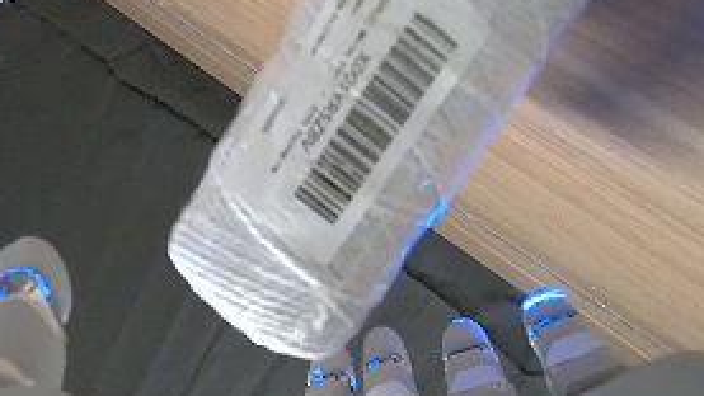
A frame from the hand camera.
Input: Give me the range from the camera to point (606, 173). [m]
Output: The depth is 0.253 m.
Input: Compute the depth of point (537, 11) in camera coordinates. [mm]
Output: It's about 120 mm away.
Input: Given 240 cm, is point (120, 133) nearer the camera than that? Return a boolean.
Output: True
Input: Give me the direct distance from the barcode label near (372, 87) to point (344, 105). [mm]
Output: I get 6 mm.
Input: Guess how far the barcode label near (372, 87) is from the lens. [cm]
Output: Roughly 11.2 cm.
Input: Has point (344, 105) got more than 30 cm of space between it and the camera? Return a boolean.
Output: False
